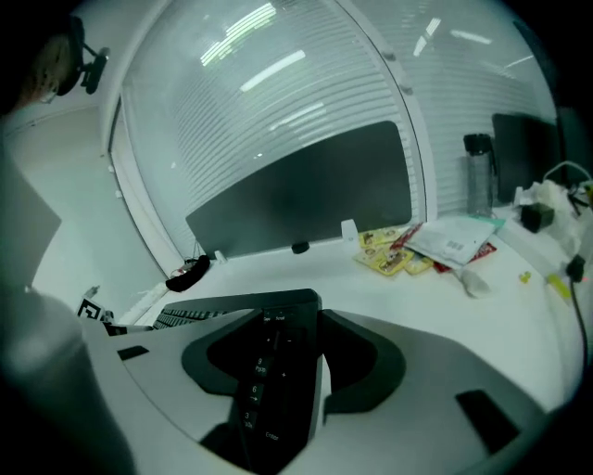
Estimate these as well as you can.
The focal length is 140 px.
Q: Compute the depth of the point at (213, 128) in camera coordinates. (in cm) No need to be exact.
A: Roughly 36 centimetres
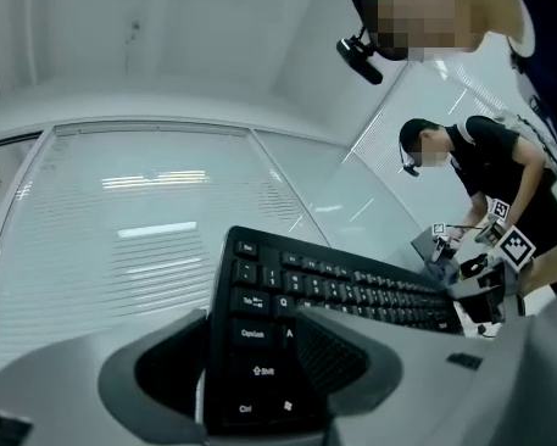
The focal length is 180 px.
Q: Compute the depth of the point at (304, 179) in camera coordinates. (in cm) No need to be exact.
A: Roughly 107 centimetres
